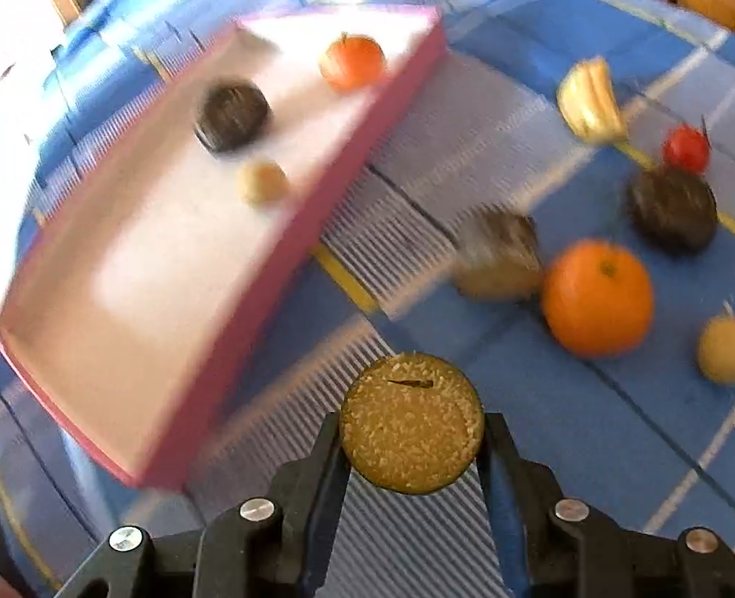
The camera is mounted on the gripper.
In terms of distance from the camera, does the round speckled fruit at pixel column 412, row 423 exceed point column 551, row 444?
nope
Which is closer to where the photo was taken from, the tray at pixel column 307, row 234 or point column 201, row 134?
the tray at pixel column 307, row 234
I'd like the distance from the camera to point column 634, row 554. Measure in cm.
6.1 cm
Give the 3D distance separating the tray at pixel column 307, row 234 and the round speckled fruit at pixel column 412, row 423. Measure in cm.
11.4 cm
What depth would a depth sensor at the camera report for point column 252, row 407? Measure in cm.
17.3 cm
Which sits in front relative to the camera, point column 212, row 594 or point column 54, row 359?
point column 212, row 594
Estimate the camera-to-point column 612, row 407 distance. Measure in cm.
14.2 cm
